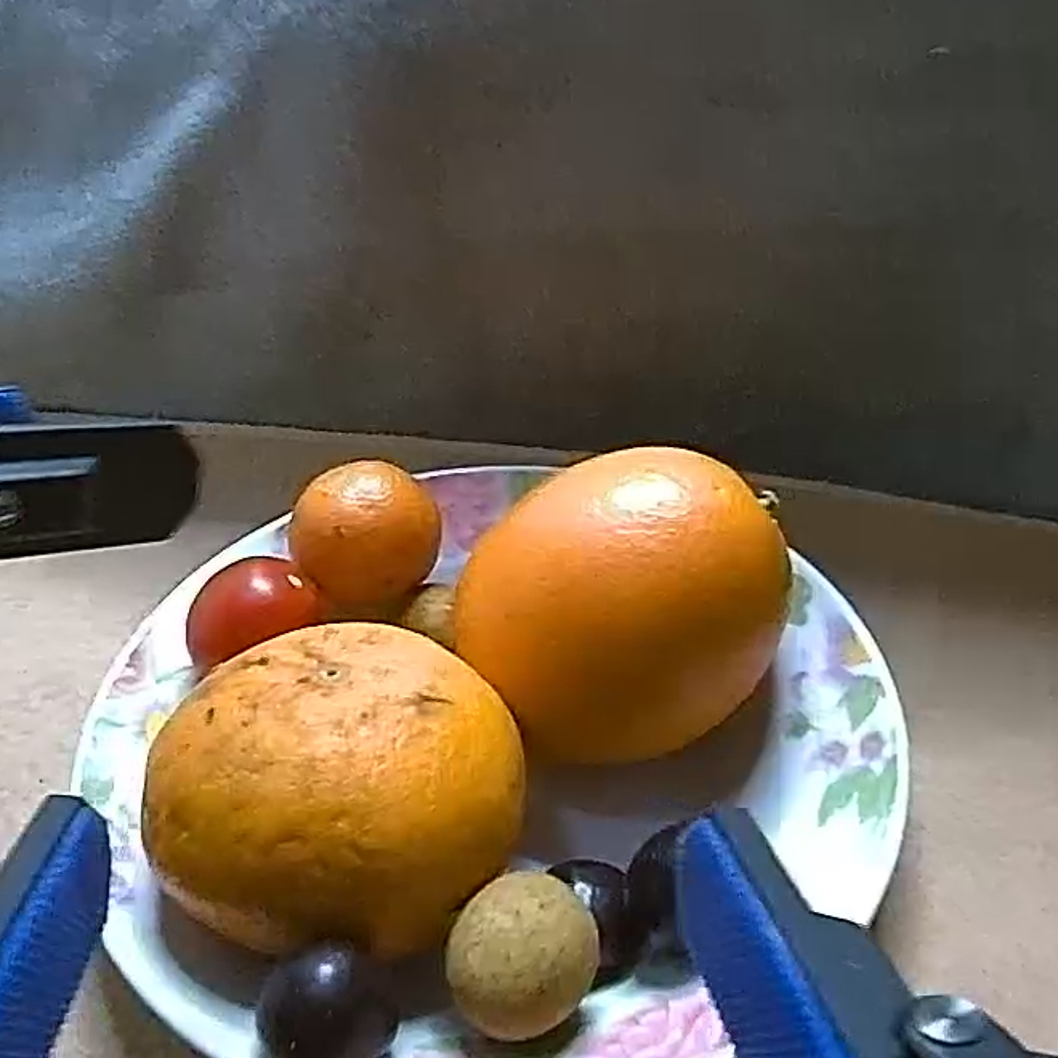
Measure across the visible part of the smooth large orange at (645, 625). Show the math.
Real size ≈ 6.4 cm
Endpoints: (539, 480), (719, 725)
Size in the image = √((719 - 539)² + (725 - 480)²) = 304 px
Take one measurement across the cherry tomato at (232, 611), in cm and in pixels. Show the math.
Real size ≈ 3.1 cm
Endpoints: (186, 632), (303, 580)
Size in the image = √((303 - 186)² + (632 - 580)²) = 128 px
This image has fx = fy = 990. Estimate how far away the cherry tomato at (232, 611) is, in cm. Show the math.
Depth = focal length × real size / size in the image = 990 × 3.1 / 128 = 24.0 cm
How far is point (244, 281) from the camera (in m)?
0.276
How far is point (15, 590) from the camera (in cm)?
30.4
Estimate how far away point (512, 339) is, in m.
0.266
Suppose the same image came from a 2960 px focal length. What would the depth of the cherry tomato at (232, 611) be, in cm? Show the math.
Depth = focal length × real size / size in the image = 2960 × 3.1 / 128 = 71.7 cm
